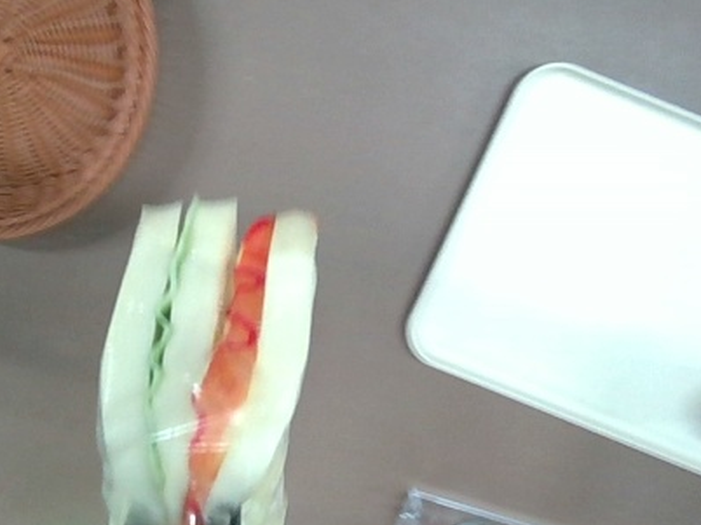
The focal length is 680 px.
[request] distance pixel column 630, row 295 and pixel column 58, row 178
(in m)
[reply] 0.480 meters.
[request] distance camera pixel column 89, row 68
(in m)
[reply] 0.526 meters.
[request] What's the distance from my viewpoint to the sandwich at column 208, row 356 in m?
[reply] 0.147 meters.
